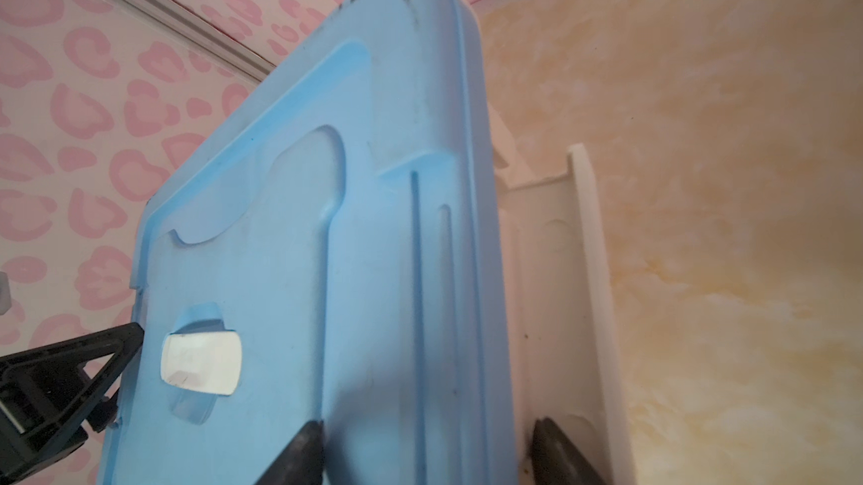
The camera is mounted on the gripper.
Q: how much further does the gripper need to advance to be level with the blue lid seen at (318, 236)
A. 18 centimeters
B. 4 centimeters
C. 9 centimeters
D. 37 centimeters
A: B.
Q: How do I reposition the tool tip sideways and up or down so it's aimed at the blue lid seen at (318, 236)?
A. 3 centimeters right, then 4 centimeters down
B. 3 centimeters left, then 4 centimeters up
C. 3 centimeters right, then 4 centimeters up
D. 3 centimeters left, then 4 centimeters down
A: B.
